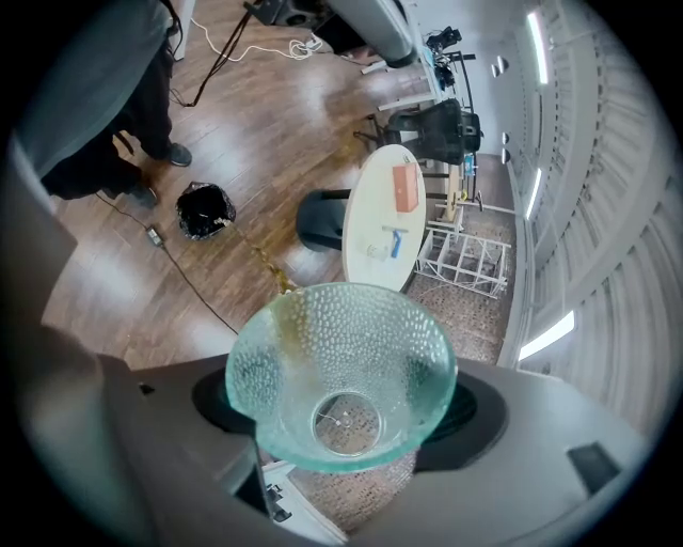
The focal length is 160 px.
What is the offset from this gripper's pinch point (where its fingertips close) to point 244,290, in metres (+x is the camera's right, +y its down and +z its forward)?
(-0.720, 0.102, 0.999)

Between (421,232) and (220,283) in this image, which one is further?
(421,232)

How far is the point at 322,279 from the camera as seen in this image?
162.7cm

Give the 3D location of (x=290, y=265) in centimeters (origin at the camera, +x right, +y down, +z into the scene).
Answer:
(-43.1, -3.4, 133.7)

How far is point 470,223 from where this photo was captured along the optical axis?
3806 mm

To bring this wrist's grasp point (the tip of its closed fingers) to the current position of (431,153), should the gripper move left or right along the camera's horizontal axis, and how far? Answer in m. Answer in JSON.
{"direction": "right", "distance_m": 0.748}

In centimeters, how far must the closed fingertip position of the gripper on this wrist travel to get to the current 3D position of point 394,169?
87.6

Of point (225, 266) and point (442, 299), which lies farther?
point (442, 299)

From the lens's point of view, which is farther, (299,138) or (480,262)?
(480,262)

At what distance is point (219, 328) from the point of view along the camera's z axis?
1015 mm

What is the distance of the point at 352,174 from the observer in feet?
5.037

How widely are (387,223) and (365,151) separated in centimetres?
130.7

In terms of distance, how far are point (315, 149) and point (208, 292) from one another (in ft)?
4.580

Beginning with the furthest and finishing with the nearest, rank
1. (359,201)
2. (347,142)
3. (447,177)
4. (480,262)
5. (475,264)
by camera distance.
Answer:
(475,264), (480,262), (447,177), (347,142), (359,201)

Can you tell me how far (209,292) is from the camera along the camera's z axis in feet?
3.046

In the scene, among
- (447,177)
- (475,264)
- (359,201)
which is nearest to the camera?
(359,201)

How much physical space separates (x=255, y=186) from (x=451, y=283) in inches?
151.82

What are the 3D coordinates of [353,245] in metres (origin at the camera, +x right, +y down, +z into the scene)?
(0.052, -0.104, 0.681)

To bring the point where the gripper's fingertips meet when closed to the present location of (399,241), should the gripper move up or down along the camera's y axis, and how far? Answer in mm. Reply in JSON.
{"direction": "up", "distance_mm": 218}

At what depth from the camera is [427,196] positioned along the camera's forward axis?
2.394 m

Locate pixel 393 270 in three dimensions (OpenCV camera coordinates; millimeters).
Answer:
(337, 9, 1021)

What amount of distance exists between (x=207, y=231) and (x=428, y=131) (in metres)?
1.700

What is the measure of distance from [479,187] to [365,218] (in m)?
6.190

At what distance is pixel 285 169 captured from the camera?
3.538 ft

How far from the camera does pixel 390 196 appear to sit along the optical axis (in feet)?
2.550

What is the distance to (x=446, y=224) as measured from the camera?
3272 mm

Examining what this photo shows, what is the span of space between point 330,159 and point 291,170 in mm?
416
